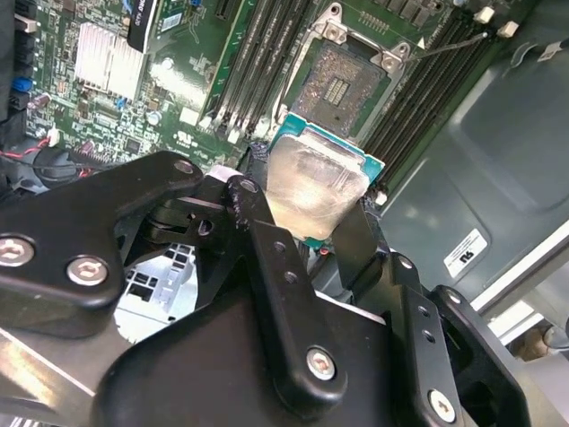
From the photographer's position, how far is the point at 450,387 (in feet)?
0.238

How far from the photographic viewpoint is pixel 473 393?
0.306 feet

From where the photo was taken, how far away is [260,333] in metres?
0.070

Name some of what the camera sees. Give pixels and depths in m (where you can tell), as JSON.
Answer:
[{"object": "thin locking lever", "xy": [454, 47]}, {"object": "cpu", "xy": [312, 181], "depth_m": 0.143}]

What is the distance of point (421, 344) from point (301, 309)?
3.1 cm

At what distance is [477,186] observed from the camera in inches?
8.94

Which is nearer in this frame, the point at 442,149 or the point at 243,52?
the point at 243,52

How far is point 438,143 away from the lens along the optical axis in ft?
0.927

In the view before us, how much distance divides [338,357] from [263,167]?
8.1 cm

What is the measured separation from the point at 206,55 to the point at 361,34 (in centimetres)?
11.0

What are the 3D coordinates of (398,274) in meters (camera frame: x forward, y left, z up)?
(0.111, -0.035, -0.019)

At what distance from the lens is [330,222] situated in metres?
0.155

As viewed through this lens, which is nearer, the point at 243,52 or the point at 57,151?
the point at 243,52

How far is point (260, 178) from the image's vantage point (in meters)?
0.127

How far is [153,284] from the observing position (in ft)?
1.033

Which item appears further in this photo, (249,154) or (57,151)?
(57,151)

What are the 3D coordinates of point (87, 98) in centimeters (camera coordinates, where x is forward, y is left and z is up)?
(27.4, 15.4, 9.0)

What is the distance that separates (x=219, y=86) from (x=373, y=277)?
7.40 inches
